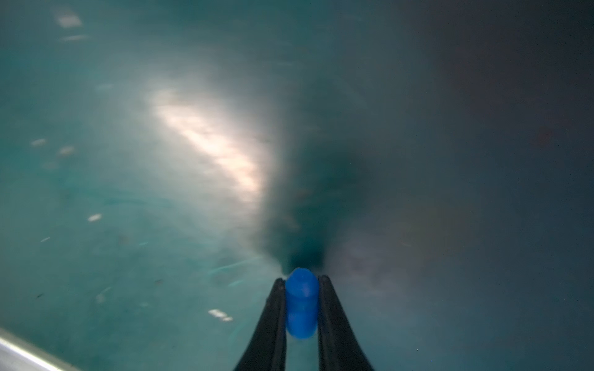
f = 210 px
### Range to point (307, 334), in m?
0.085 metres.

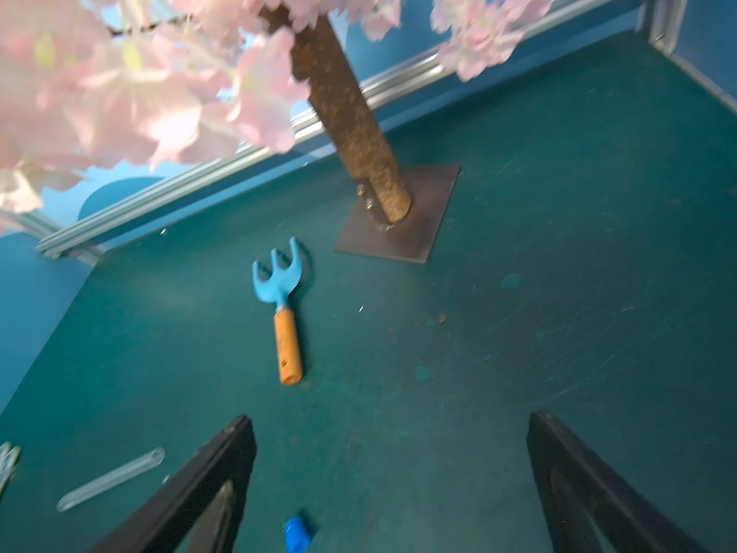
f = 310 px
### Range to the test tube at (110, 478), in m?
0.400 metres.

